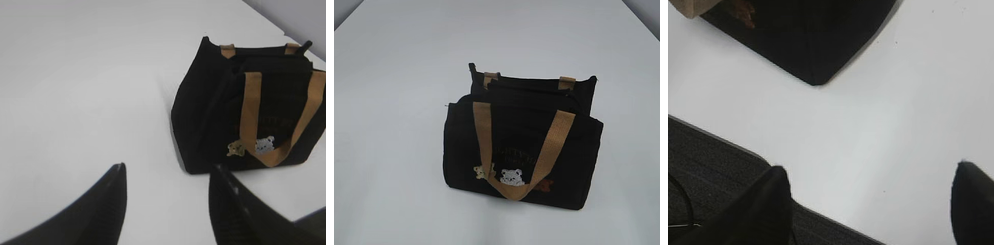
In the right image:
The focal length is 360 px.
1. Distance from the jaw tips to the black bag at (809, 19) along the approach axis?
8.9 in
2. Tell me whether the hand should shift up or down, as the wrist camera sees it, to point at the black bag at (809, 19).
Up
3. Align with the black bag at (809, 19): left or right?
Left
